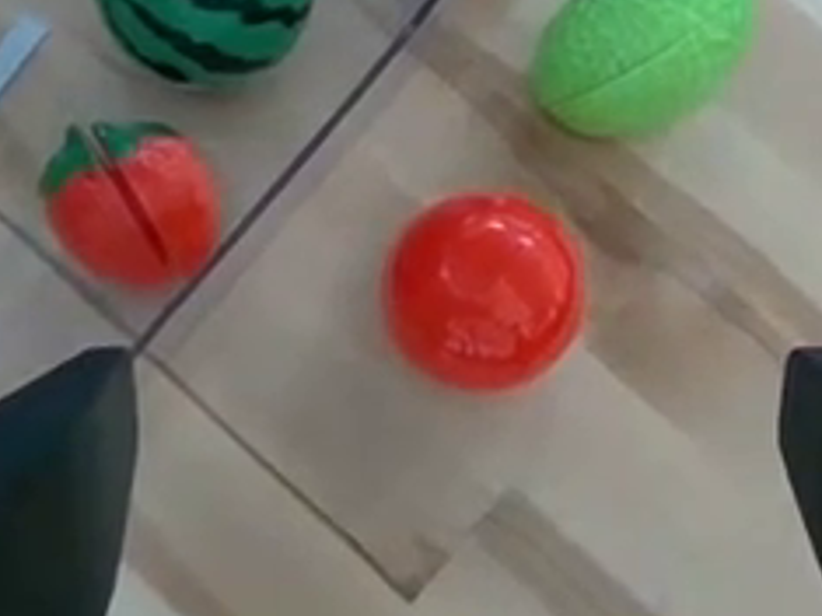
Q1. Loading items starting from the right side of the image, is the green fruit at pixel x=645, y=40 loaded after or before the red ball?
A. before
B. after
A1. A.

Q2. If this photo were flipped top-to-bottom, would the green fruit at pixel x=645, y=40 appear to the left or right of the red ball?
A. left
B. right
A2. B.

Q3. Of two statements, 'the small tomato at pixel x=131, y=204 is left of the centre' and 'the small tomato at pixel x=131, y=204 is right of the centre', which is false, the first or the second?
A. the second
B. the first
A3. A.

